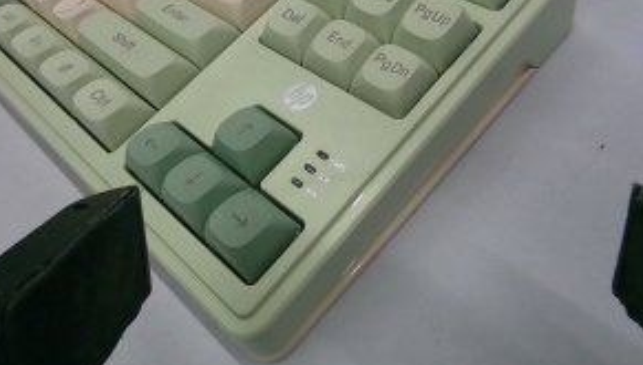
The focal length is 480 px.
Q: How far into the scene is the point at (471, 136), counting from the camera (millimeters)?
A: Around 145 mm
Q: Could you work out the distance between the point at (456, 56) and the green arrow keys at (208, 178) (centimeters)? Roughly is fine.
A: Around 8 cm
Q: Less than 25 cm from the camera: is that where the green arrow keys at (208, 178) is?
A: Yes
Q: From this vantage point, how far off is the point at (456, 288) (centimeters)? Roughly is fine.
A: Around 13 cm
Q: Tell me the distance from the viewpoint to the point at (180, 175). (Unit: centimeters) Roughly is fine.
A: Around 12 cm
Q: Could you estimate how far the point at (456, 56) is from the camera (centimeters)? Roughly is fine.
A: Around 13 cm
